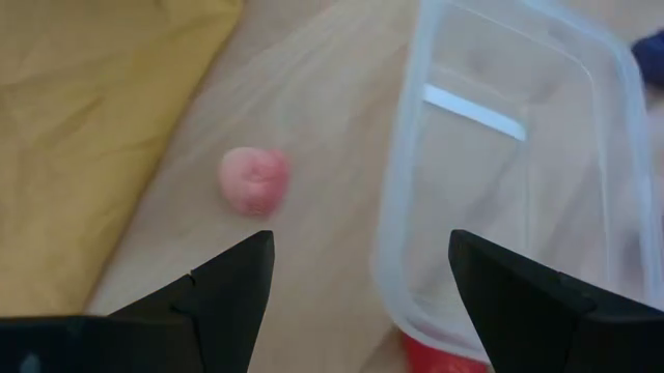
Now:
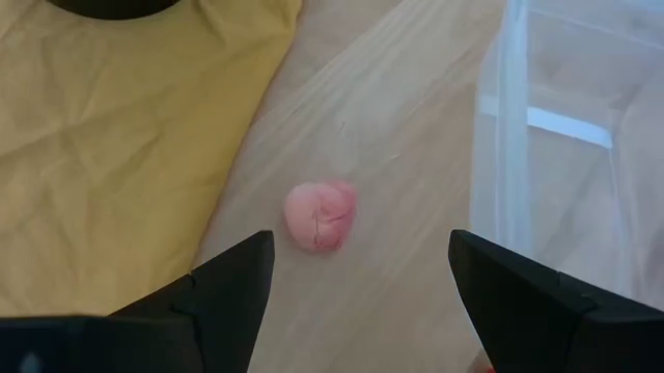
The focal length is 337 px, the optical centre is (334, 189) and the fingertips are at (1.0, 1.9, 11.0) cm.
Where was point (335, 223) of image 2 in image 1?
[268, 185]
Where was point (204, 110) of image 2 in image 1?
[146, 79]
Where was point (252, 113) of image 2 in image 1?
[194, 85]
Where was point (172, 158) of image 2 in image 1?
[110, 122]
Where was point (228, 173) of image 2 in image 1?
[167, 139]
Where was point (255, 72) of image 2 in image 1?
[199, 46]
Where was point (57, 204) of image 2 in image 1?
out of view
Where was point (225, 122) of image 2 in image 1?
[166, 91]
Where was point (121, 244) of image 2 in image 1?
[53, 201]
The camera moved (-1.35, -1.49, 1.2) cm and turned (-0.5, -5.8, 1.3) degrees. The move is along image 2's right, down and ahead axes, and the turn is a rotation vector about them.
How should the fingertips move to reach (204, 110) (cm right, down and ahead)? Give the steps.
In image 1: (146, 79)
Lens distortion: small
Corrected for the turn = (146, 79) rotated by (0.5, 5.8, -1.3) degrees = (186, 85)
Disparity in y = 85 - 110 = -25 px
Pixels from centre = 85 - 189 = -104 px
Depth = (focal length * move down - pixels from centre * move ahead) / disparity = (337 * (-1.49) - (-104) * 1.2) / (-25) = (-502.13 - (-124.8)) / (-25) = -377.33 / (-25) = 15.1 cm
Right of the camera = (x - centre x) * depth / focal length = (204 - 334) * 15.1 / 337 = -5.8 cm
Down from the camera = (y - centre y) * depth / focal length = (110 - 189) * 15.1 / 337 = -3.5 cm
Offset = (right, down, depth) - fingertips = (-5.8, -3.5, 15.1) - (1.0, 1.9, 11.0) = (-6.8, -5.4, 4.1) cm
Would the fingertips close on that exact spot? no
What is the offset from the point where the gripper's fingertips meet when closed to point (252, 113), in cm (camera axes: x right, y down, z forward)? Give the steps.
In image 1: (194, 85)
Lens distortion: small
Corrected for the turn = (194, 85) rotated by (0.5, 5.8, -1.3) degrees = (230, 88)
Disparity in y = 88 - 113 = -25 px
Pixels from centre = 88 - 189 = -101 px
Depth = (focal length * move down - pixels from centre * move ahead) / disparity = (337 * (-1.49) - (-101) * 1.2) / (-25) = (-502.13 - (-121.2)) / (-25) = -380.93 / (-25) = 15.2 cm
Right of the camera = (x - centre x) * depth / focal length = (252 - 334) * 15.2 / 337 = -3.7 cm
Down from the camera = (y - centre y) * depth / focal length = (113 - 189) * 15.2 / 337 = -3.4 cm
Offset = (right, down, depth) - fingertips = (-3.7, -3.4, 15.2) - (1.0, 1.9, 11.0) = (-4.7, -5.3, 4.2) cm
Would the fingertips close on that exact spot? no
